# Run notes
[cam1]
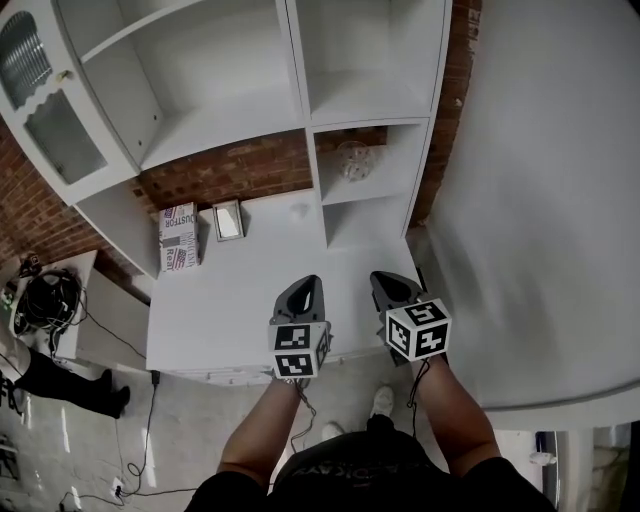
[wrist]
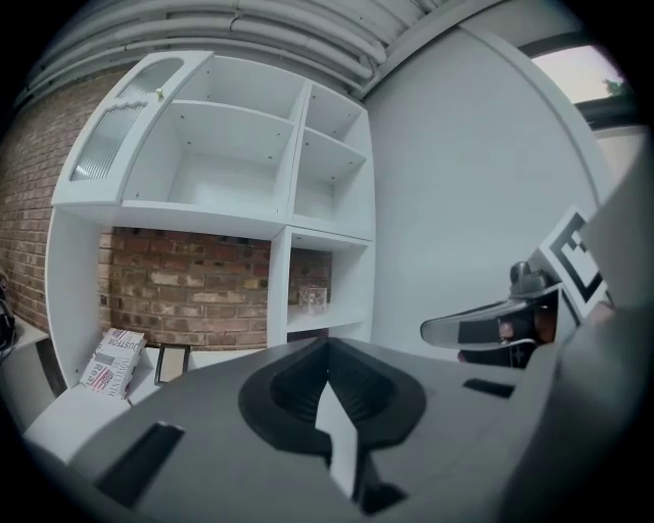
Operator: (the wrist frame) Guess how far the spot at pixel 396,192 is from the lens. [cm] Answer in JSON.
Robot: {"result_cm": 81.2}
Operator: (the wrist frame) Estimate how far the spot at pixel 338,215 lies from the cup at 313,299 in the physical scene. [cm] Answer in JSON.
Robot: {"result_cm": 39.3}
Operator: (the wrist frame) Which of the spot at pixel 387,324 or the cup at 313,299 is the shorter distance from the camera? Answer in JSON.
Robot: {"result": "cup at 313,299"}
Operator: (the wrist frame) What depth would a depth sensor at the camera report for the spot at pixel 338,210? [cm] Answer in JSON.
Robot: {"result_cm": 66.8}
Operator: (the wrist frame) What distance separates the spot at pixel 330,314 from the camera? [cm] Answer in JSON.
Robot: {"result_cm": 49.8}
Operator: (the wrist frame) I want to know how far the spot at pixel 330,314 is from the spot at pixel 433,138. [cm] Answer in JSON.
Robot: {"result_cm": 102.7}
